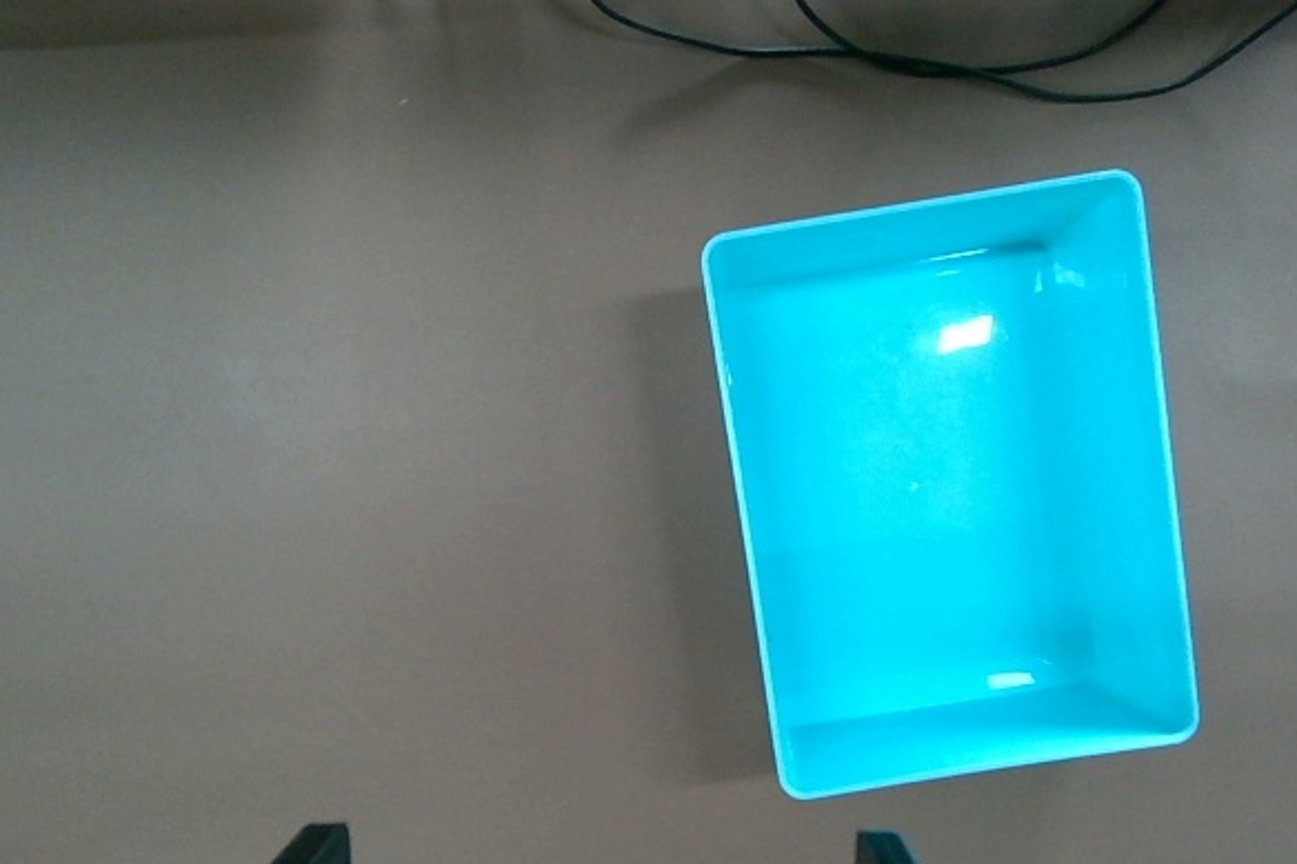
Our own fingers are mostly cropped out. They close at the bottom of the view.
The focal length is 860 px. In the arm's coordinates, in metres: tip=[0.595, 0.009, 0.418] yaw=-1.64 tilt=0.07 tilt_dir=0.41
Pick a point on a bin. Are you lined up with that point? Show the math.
Bin: pixel (1162, 511)
Spot straight below the gripper: (667, 592)
Error right in the image: about 0.279 m
Error up in the image: about 0.054 m
Image right, in the arm's axes = (cos(yaw), sin(yaw)) = (cos(-1.64), sin(-1.64)) = (-0.069, -0.998)
Image up, in the arm's axes = (-sin(yaw), cos(yaw)) = (0.998, -0.069)
Move = error right * image right + error up * image up = 0.279 * (-0.069, -0.998) + 0.054 * (0.998, -0.069) = (0.035, -0.282) m
New position = tip + move = (0.595, 0.009) + (0.035, -0.282) = (0.630, -0.273) m
Length of the move = sqrt(0.035^2 + (-0.282)^2) = 0.284 m
Lined up (within 0.02 m)? 0.284 >= 0.02, so no
